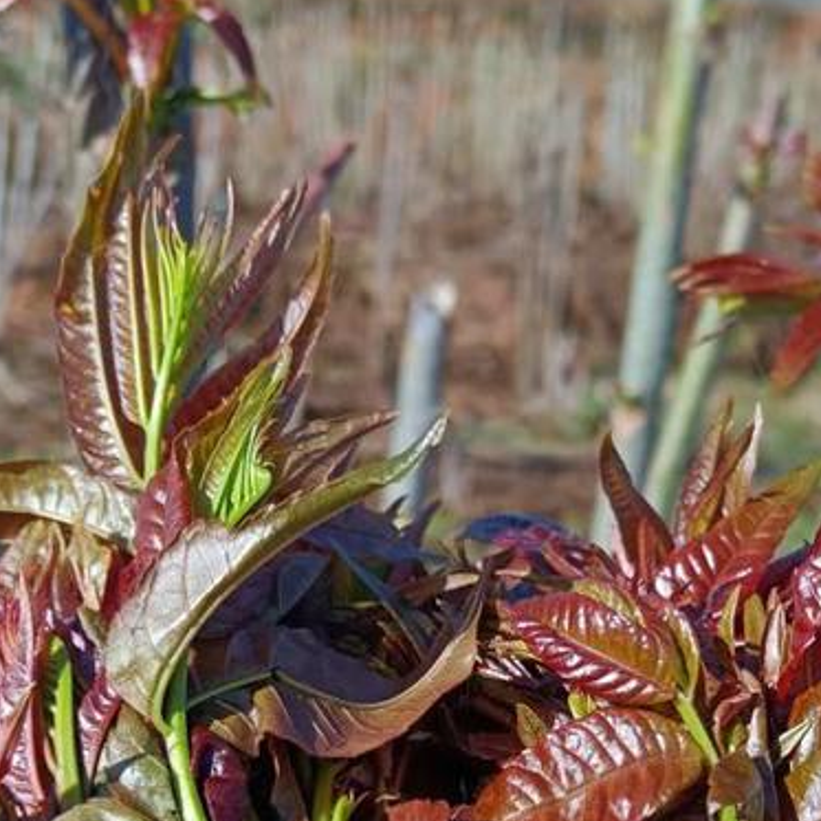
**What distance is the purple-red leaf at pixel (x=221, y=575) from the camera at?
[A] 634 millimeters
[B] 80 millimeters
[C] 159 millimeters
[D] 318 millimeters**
[D] 318 millimeters

